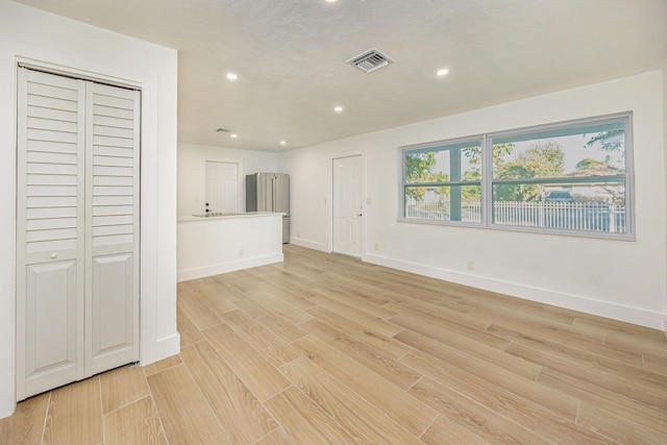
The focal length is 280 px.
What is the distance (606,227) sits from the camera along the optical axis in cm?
297

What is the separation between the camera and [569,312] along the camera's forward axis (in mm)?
3055

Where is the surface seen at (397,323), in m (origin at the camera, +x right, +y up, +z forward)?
(0.64, -1.01, 2.76)

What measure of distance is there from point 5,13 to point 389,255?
4792 millimetres

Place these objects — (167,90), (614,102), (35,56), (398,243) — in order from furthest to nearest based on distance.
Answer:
(398,243) → (614,102) → (167,90) → (35,56)

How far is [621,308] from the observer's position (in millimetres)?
2836

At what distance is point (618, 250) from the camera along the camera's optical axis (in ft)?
9.40

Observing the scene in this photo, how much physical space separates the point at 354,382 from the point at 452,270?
9.16ft

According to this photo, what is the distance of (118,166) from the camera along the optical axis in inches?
77.4

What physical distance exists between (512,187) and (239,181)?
5.84 metres

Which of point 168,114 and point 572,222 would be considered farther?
point 572,222

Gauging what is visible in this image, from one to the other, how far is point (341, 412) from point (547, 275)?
306 centimetres

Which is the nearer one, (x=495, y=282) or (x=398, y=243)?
(x=495, y=282)

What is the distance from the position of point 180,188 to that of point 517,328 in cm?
649

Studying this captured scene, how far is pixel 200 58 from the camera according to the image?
242 cm

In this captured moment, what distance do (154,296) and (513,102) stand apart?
441 cm

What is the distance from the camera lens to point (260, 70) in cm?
264

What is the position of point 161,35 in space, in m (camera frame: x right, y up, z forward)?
(-1.27, 1.38, 2.04)

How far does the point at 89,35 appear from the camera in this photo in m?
1.86

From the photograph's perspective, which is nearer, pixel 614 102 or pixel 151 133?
pixel 151 133

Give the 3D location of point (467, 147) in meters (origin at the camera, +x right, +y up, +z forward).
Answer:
(1.94, 1.09, 3.99)

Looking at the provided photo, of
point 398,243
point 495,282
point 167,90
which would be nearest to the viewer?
point 167,90

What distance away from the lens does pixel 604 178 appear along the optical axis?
2.96 m
